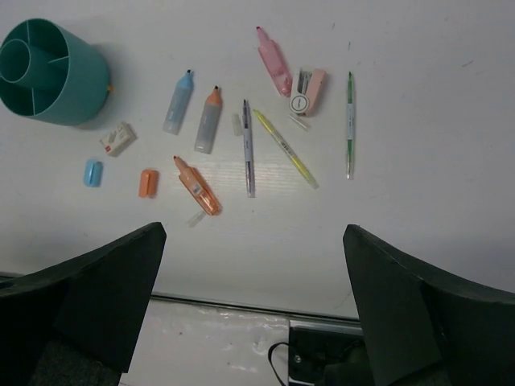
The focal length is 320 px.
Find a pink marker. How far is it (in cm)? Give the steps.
Location: (273, 61)
Edge pixels: (264, 65), (283, 57)
Size in the image = √((283 − 264)² + (65 − 57)²) = 21 px
Real size ≈ 3.0 cm
Depth = focal length × real size / size in the image = 320 × 3.0 / 21 = 45.7 cm
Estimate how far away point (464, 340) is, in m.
0.06
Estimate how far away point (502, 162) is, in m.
0.38
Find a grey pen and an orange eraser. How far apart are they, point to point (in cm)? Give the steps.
Grey pen: at (249, 149), depth ≈ 46.4 cm
Orange eraser: at (147, 182), depth ≈ 49.6 cm
Gap in the image plane ≈ 16.8 cm
Depth gap = 49.6 − 46.4 = 3.2 cm
Distance = √(gap in the image plane² + depth gap²) = √(16.8² + 3.2²) = 17.1 cm
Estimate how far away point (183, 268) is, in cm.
49.2
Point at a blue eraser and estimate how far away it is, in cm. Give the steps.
Location: (93, 173)
Edge pixels: (90, 187), (95, 160)
Size in the image = √((95 − 90)² + (187 − 160)²) = 27 px
Real size ≈ 4.7 cm
Depth = focal length × real size / size in the image = 320 × 4.7 / 27 = 55.7 cm
